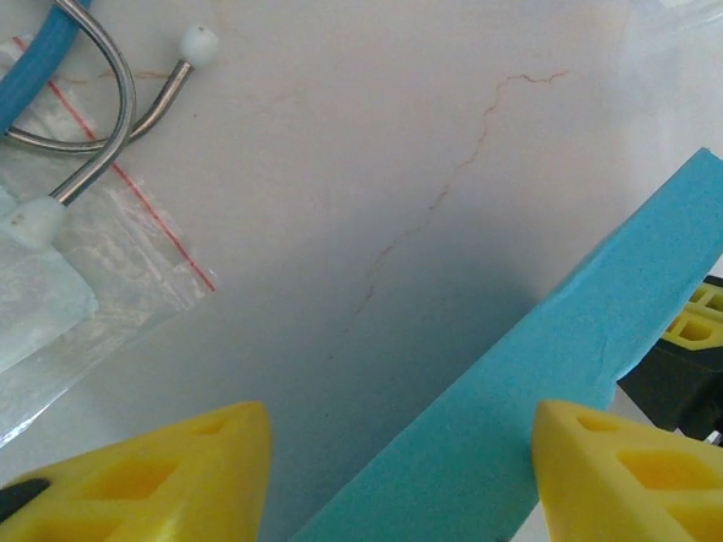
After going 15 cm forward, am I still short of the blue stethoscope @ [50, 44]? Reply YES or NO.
NO
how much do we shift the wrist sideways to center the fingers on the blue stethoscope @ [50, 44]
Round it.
Left 10 cm
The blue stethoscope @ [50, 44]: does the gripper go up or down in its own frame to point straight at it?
Up
